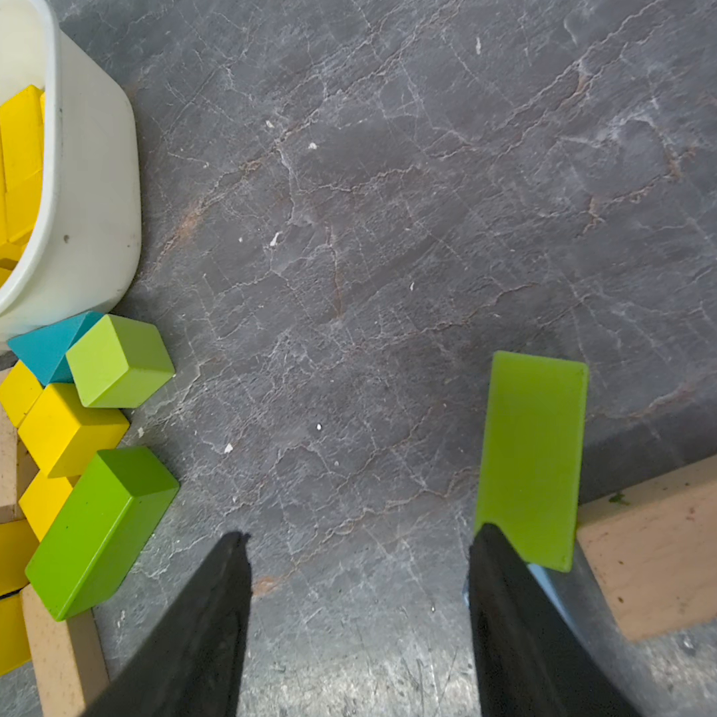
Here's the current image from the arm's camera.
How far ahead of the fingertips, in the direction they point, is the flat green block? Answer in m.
0.044
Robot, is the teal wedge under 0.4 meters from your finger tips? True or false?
True
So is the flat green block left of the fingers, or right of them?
right
